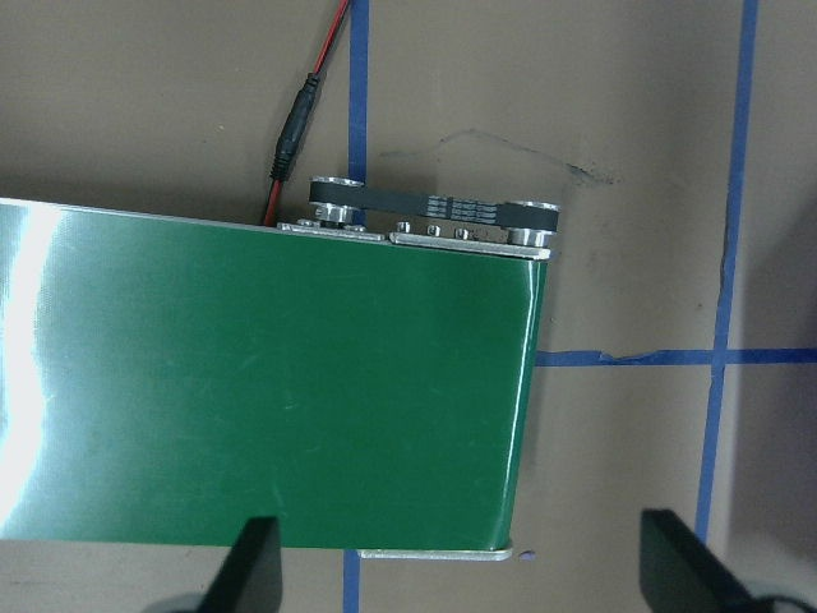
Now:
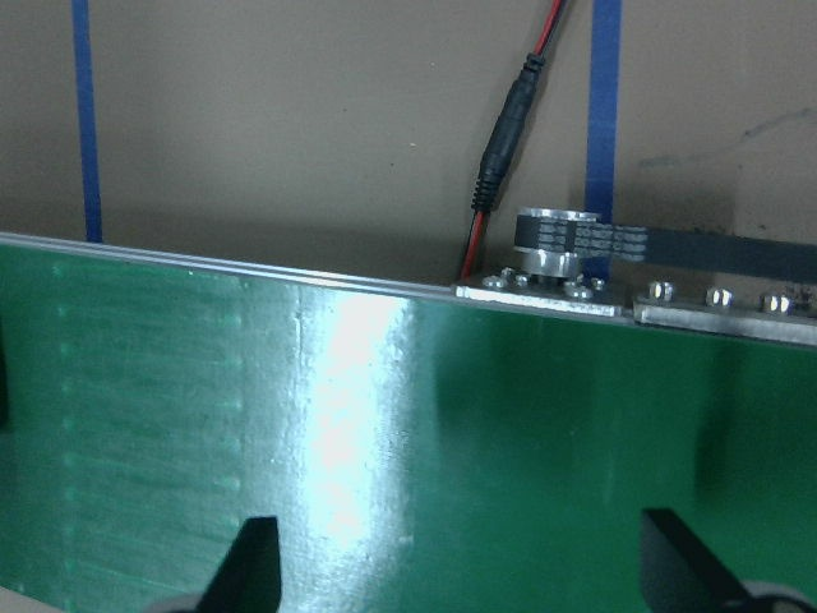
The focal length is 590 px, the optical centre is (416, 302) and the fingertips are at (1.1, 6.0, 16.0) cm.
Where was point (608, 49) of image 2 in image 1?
[360, 77]
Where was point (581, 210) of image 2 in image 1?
[352, 179]
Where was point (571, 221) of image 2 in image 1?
[347, 186]
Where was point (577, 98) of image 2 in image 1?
[341, 107]
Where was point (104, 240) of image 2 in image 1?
out of view
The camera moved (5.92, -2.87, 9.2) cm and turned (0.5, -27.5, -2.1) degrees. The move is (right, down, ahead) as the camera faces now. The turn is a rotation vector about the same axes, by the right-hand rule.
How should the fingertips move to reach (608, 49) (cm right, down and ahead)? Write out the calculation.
Match in image 1: (360, 77)
Lens distortion: small
Without the rotation = (360, 77) rotated by (-0.5, 27.5, 2.1) degrees = (664, 69)
Shift in x = 664 - 608 = 56 px
Pixels from centre = 664 - 416 = 248 px
Depth = (focal length · move right - pixels from centre · move ahead) / shift = (590 · 5.92 - 248 · 9.2) / 56 = (3492.8 - 2281.6) / 56 = 1211.2 / 56 = 21.6 cm
Right of the camera = (x - centre x) · depth / focal length = (608 - 416) · 21.6 / 590 = 7.0 cm
Down from the camera = (y - centre y) · depth / focal length = (49 - 302) · 21.6 / 590 = -9.3 cm
Offset = (right, down, depth) - fingertips = (7.0, -9.3, 21.6) - (1.1, 6.0, 16.0) = (5.9, -15.3, 5.6) cm
Is that point where the fingertips would close? no
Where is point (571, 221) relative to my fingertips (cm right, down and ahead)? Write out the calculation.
Match in image 1: (347, 186)
Lens distortion: small
Without the rotation = (347, 186) rotated by (-0.5, 27.5, 2.1) degrees = (645, 187)
Shift in x = 645 - 571 = 74 px
Pixels from centre = 645 - 416 = 229 px
Depth = (focal length · move right - pixels from centre · move ahead) / shift = (590 · 5.92 - 229 · 9.2) / 74 = (3492.8 - 2106.8) / 74 = 1386 / 74 = 18.7 cm
Right of the camera = (x - centre x) · depth / focal length = (571 - 416) · 18.7 / 590 = 4.9 cm
Down from the camera = (y - centre y) · depth / focal length = (221 - 302) · 18.7 / 590 = -2.6 cm
Offset = (right, down, depth) - fingertips = (4.9, -2.6, 18.7) - (1.1, 6.0, 16.0) = (3.8, -8.6, 2.7) cm
Is that point where the fingertips would close? no
